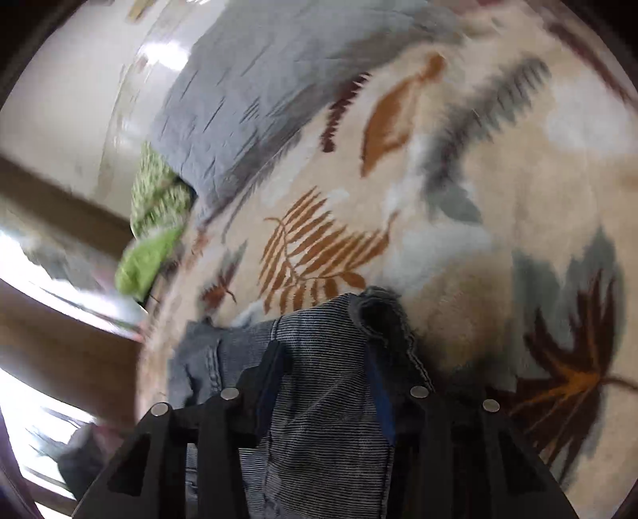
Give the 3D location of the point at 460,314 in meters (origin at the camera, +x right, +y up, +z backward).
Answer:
(0.053, -0.013, -0.084)

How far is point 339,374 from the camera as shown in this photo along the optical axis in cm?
10.8

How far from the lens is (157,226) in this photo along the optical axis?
57.6 centimetres

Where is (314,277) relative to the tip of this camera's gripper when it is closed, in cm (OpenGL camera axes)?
(-0.8, 4.0, -6.1)

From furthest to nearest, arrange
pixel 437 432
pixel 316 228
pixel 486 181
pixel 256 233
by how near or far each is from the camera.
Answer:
pixel 256 233
pixel 316 228
pixel 486 181
pixel 437 432

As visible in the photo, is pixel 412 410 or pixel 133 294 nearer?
pixel 412 410

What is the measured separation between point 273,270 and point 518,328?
210 millimetres

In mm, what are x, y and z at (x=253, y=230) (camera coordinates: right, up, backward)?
(-91, 67, -309)

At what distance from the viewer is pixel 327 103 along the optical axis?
1.004ft

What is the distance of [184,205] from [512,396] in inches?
29.63

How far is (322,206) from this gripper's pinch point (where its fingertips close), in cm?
14.2

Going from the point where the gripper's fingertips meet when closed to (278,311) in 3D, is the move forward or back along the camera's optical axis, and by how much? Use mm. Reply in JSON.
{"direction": "forward", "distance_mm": 66}

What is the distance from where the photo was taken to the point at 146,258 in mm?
604

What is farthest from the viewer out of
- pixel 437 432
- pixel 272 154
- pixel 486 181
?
pixel 272 154

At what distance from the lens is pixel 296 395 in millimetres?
113

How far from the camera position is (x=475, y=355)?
0.080m

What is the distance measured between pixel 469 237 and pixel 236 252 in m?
0.295

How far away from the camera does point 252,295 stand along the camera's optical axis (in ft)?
0.815

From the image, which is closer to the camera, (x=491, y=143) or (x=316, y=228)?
(x=491, y=143)

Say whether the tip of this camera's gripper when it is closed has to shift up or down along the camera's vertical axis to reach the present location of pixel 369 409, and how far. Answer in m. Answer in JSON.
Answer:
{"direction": "down", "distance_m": 0.020}

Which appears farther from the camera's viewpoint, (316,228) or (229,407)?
(316,228)

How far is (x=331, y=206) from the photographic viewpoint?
21.3 cm

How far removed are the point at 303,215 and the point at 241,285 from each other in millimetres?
109

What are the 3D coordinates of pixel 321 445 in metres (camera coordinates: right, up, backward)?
(-0.001, -0.074, -0.093)

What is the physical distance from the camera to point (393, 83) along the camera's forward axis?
22.1cm

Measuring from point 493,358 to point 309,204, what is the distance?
0.212 m

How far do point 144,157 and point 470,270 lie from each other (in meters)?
0.933
